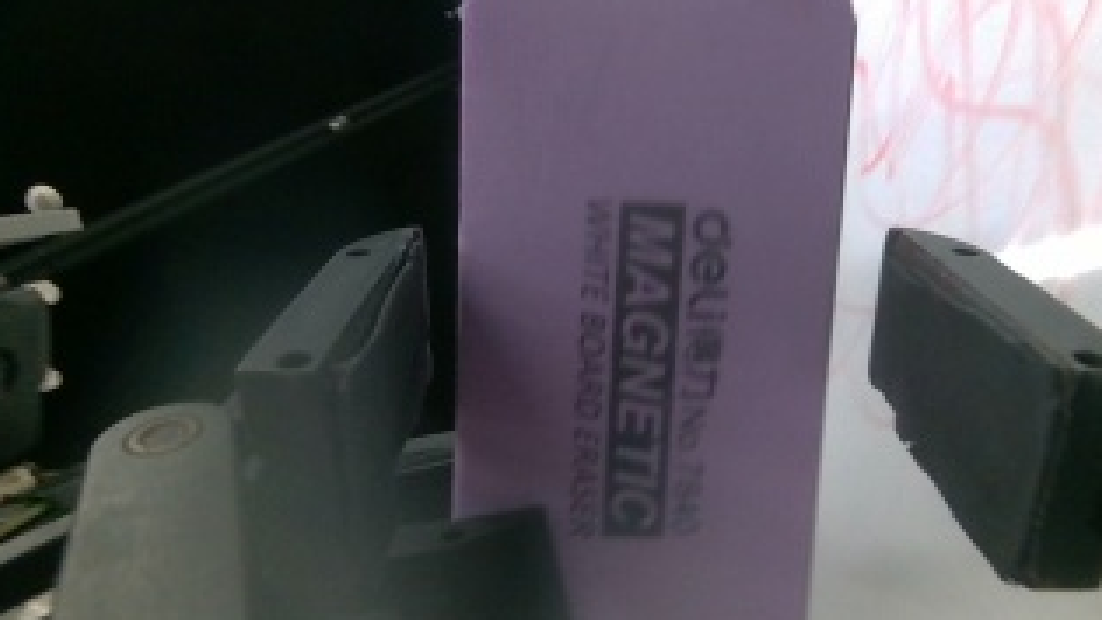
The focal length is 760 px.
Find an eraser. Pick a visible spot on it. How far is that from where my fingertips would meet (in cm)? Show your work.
Where the fingertips would meet: pixel (643, 278), depth ~ 11.2 cm
Eraser: pixel (659, 57), depth ~ 9.0 cm
Forward = object depth - fingertip depth = 9.0 - 11.2 = -2.2 cm
Right of the fingertips ~ 0.0 cm
Down from the fingertips ~ -2.7 cm
Distance = sqrt(forward**2 + right**2 + down**2) = sqrt((-2.2)**2 + 0.0**2 + (-2.7)**2) = 3.5 cm
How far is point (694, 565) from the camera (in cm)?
9.2
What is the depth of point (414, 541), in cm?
8.0
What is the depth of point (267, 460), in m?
0.06
